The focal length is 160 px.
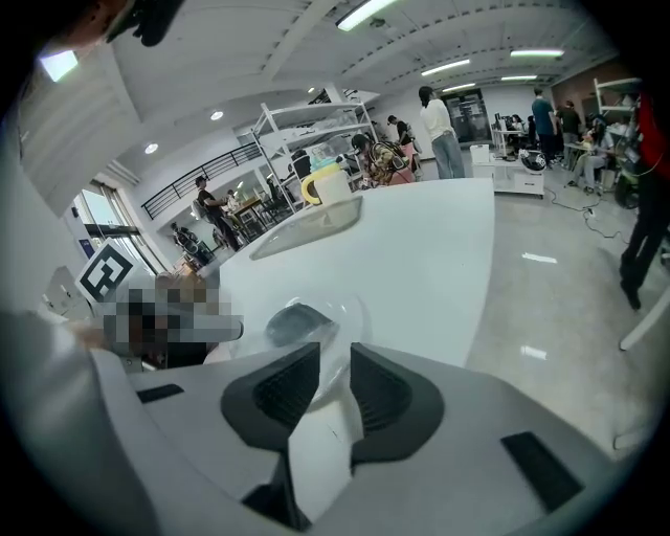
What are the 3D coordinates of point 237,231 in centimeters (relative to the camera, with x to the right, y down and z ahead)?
(-204.0, -71.9, 293.3)

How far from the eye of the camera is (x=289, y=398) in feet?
0.227

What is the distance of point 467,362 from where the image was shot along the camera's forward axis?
7.7 cm

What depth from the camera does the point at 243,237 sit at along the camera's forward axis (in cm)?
300.5

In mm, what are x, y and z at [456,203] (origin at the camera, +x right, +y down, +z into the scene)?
(218, -114, 235)

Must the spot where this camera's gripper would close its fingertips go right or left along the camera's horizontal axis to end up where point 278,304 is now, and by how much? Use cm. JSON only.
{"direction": "left", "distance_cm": 7.6}

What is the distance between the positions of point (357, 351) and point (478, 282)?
0.413ft

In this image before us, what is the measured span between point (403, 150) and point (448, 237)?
1964mm

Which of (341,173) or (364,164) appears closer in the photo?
(341,173)

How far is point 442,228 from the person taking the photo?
0.199 metres

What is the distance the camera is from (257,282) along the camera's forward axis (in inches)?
12.54

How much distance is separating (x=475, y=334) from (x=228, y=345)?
10.98 inches

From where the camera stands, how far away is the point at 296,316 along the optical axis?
0.149m

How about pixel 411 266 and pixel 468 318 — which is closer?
pixel 468 318

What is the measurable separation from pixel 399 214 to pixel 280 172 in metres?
2.441

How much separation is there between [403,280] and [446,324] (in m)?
0.065

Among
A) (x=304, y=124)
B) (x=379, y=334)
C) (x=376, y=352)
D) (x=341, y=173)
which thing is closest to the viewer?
(x=376, y=352)

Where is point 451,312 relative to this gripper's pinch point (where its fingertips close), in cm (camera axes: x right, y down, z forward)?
(10.2, -1.5, 0.4)

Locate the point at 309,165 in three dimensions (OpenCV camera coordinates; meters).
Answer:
(-0.114, -0.433, 0.610)

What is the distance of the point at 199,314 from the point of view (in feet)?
0.405

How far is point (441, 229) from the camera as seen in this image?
0.200 m

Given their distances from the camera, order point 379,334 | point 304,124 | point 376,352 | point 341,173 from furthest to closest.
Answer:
point 304,124 > point 341,173 > point 379,334 > point 376,352

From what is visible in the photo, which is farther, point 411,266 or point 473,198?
point 473,198

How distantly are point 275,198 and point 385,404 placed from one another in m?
4.060

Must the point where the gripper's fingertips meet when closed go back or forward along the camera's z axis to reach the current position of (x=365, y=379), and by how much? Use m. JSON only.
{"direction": "back", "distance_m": 0.023}

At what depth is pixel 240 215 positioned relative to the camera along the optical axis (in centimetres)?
281.4

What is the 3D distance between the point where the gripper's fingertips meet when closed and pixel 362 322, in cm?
4.8
